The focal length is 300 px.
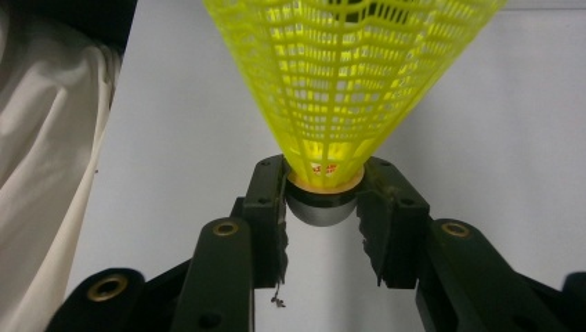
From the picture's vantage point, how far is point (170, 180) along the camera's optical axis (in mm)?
217

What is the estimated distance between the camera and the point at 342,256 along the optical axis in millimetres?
199

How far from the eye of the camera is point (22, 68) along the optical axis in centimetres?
25.5

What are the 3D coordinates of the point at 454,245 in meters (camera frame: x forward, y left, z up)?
(0.065, -0.035, -0.017)

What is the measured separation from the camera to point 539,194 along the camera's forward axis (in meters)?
0.210

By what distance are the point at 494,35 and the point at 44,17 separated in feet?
1.372

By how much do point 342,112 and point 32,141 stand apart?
0.896ft

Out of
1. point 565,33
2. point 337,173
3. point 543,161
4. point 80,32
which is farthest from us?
point 80,32

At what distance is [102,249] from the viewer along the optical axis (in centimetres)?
20.2

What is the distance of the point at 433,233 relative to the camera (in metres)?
0.070

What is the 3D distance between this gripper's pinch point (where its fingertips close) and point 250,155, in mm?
117

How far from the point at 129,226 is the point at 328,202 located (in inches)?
6.85

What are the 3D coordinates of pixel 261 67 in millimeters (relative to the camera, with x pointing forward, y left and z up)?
(63, 6, 21)

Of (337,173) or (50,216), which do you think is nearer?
(337,173)

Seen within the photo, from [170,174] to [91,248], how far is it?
0.070 meters

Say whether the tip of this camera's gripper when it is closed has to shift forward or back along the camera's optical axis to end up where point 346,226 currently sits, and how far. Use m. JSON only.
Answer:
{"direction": "forward", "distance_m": 0.092}

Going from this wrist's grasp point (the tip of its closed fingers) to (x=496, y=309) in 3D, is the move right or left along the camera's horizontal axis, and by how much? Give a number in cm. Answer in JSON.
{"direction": "right", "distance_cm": 2.5}

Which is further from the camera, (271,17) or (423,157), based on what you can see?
(423,157)

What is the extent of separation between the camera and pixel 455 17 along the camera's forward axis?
5.2 cm

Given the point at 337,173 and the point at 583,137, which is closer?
the point at 337,173

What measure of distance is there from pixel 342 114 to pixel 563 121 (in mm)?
253

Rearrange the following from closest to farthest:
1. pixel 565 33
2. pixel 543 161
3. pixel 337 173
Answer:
pixel 337 173, pixel 543 161, pixel 565 33

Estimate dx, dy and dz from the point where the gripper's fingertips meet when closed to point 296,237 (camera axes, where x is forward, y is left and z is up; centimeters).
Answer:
(9.1, 0.6, -4.2)

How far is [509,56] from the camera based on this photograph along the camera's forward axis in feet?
0.803

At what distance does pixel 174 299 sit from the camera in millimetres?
65

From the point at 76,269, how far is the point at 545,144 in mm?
343

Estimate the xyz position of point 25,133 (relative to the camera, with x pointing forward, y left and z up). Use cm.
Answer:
(23.3, 20.9, 2.5)
